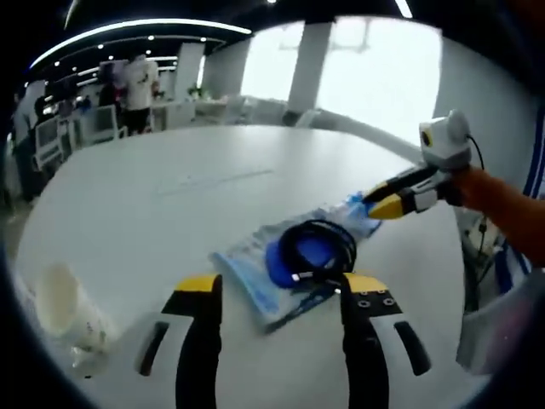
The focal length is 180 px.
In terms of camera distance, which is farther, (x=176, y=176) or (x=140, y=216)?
(x=176, y=176)

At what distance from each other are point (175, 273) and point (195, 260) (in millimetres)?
32

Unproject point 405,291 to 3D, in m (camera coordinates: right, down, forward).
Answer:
(0.195, 0.143, 0.201)

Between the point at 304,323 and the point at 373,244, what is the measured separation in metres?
0.202

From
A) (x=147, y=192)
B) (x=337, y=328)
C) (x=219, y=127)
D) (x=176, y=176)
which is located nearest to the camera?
(x=337, y=328)

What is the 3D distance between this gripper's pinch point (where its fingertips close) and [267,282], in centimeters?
7.9

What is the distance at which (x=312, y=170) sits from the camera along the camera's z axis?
1.768 feet

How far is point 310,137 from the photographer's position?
1032mm

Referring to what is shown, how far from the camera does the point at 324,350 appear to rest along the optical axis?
0.431 feet

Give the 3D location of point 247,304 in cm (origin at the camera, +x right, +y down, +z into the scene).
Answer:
(-3.4, 11.3, 16.8)

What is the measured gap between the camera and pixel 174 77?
3672mm

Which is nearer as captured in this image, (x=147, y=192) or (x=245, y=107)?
(x=147, y=192)

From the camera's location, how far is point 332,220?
0.306 metres

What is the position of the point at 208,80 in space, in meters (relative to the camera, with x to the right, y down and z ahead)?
(-2.333, -3.889, 4.641)

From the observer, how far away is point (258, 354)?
12.2 centimetres

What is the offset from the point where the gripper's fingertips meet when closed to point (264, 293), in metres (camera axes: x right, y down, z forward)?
(-0.014, 0.050, 0.050)

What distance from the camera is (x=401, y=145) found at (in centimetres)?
181.2

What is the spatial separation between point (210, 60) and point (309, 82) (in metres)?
4.176

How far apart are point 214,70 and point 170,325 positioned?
6219mm

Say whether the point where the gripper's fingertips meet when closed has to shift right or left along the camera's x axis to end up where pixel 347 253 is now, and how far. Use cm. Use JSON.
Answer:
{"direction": "right", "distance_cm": 9.5}

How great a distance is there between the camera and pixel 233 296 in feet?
0.568

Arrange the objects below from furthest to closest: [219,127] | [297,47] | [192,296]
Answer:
[297,47] → [219,127] → [192,296]

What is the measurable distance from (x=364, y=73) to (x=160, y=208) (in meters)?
2.730

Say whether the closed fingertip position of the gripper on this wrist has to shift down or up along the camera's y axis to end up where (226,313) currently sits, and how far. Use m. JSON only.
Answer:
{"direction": "down", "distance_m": 0.067}

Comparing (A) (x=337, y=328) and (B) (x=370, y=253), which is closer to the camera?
(A) (x=337, y=328)

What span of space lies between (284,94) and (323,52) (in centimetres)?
111.3

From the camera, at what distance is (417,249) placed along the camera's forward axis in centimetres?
29.5
